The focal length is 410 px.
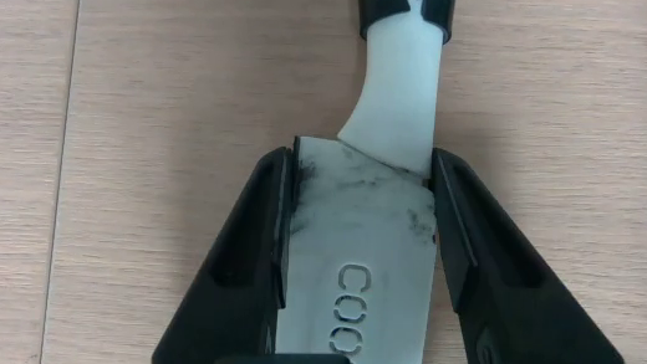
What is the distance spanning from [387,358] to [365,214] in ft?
0.135

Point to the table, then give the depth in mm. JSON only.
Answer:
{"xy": [159, 100], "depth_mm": 127}

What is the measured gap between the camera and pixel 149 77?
0.420 feet

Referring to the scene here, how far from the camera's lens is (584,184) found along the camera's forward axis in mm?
118

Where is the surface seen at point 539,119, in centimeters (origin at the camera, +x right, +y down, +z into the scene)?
(6.5, -1.9, 12.0)

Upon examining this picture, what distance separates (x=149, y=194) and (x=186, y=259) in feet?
0.075

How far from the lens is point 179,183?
0.413ft

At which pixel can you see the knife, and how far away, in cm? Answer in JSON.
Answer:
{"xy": [395, 100], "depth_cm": 11.8}

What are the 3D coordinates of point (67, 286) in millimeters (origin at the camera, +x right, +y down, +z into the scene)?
(-80, 33, 128)

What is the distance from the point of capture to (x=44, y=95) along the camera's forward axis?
129 millimetres

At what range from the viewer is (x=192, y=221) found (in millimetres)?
126

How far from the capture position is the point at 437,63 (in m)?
0.122

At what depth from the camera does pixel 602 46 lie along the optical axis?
121 mm

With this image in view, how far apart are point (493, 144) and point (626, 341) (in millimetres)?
70

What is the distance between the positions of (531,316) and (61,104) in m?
0.142

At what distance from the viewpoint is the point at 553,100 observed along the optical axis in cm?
12.1
